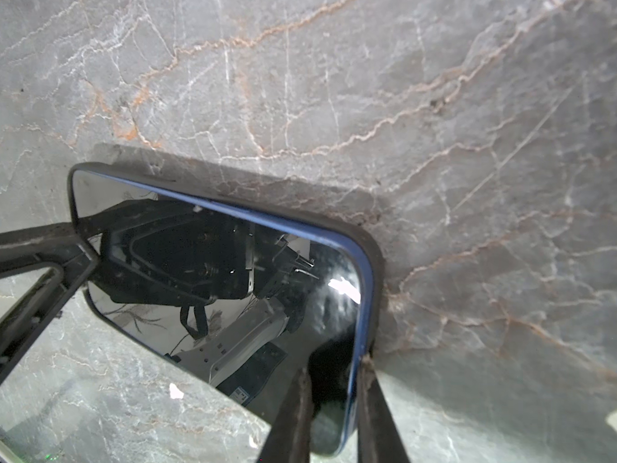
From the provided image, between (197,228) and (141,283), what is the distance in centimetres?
4.8

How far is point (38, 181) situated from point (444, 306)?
8.84 inches

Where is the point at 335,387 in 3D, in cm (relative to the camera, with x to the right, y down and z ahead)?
(0.9, 4.5, 9.8)

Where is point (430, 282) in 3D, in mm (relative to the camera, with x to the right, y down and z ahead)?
(37, 14, 89)

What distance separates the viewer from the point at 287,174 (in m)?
0.104

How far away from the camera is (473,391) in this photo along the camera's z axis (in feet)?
0.298

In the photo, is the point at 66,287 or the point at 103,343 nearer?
the point at 66,287

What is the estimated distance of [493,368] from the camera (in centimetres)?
8.6

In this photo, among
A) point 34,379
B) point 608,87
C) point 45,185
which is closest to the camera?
point 608,87

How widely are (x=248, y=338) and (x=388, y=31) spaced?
0.103 metres

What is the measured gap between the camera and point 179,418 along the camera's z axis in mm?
173

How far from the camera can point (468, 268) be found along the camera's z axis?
8.3 centimetres

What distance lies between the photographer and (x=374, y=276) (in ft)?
0.295

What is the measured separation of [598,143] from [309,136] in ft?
0.241

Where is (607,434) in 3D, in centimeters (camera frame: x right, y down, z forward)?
(7.7, 4.9, 7.6)

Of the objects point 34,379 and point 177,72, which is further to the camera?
point 34,379

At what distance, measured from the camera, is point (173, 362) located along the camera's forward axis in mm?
148

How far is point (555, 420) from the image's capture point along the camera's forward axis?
0.267ft

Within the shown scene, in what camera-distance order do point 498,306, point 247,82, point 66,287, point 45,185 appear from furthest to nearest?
point 45,185 → point 66,287 → point 247,82 → point 498,306

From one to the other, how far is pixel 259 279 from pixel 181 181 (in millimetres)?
56

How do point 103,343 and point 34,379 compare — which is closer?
point 103,343

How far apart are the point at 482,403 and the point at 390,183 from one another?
6.7 cm

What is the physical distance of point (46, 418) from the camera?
0.876ft
